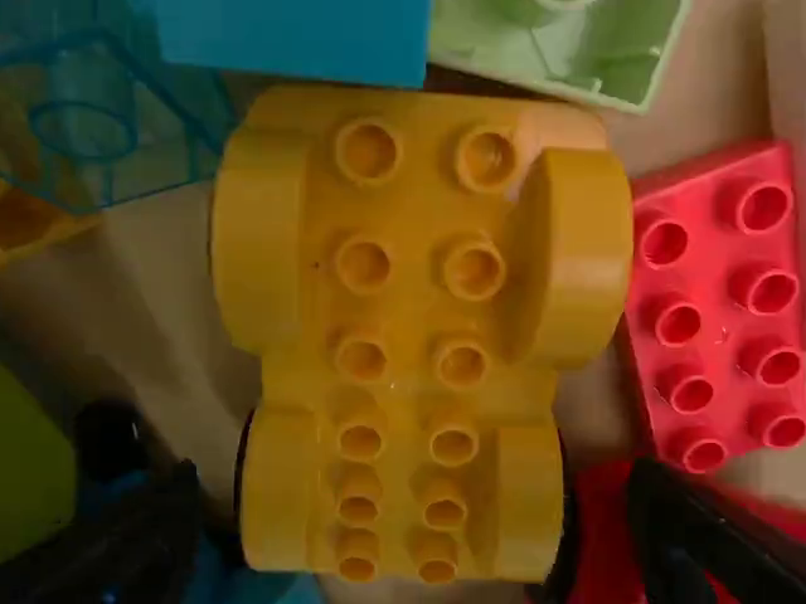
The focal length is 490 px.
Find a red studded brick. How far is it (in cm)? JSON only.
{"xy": [723, 310], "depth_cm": 9.2}
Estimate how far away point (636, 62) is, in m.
0.067
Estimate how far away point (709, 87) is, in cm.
8.5
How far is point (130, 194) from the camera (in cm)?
8.7
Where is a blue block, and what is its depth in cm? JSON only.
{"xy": [296, 38], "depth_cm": 5.7}
